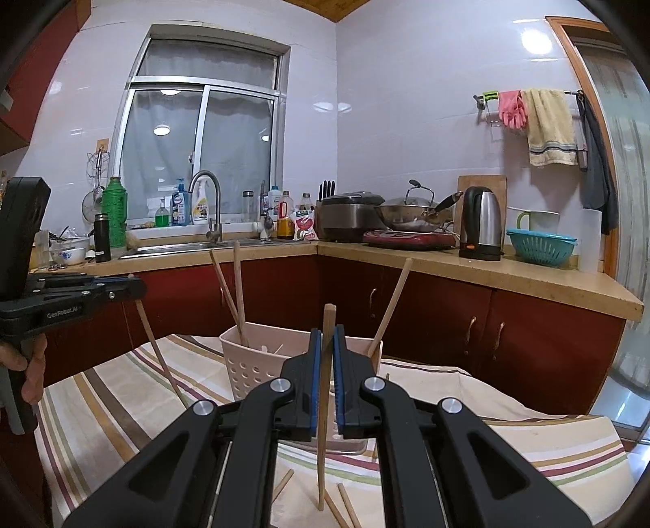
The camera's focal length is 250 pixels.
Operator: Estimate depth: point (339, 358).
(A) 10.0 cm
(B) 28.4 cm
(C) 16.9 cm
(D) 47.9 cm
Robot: A
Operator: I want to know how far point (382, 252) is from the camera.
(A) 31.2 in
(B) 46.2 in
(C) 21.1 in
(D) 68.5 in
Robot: A
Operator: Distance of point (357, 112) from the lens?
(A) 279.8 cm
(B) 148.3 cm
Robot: B
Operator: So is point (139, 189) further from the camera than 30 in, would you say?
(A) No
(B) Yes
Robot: B
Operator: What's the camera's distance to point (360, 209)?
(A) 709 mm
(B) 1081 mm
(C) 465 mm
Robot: B
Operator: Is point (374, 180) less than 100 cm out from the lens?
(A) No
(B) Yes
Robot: A
